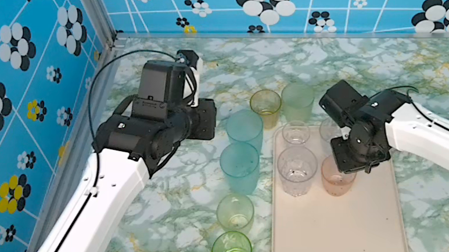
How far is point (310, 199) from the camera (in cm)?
92.9
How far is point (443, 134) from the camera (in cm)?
56.5
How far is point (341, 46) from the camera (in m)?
1.215
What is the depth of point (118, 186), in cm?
48.6
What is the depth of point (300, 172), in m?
0.953
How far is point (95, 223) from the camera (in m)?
0.453
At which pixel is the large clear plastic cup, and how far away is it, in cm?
(296, 168), 95.0 cm
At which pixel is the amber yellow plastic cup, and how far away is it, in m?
(266, 103), 1.034 m
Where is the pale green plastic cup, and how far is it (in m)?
(234, 212), 0.897 m
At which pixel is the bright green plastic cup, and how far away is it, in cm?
(231, 251), 85.3 cm
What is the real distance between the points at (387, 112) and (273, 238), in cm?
39.3
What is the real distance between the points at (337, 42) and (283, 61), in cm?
17.0
